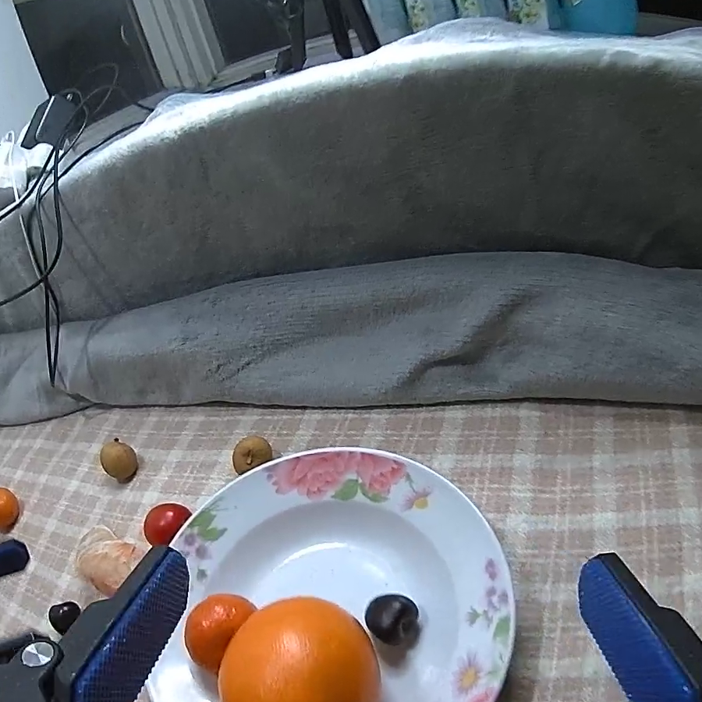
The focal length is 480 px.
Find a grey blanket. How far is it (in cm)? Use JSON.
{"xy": [416, 332], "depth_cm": 28.8}
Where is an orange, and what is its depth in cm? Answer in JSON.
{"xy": [300, 695], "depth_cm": 14.0}
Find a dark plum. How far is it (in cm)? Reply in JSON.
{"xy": [392, 618], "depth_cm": 19.5}
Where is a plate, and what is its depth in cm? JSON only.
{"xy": [455, 527], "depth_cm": 21.3}
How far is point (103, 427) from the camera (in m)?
0.372
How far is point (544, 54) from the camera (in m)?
0.183
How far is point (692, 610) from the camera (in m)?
0.179
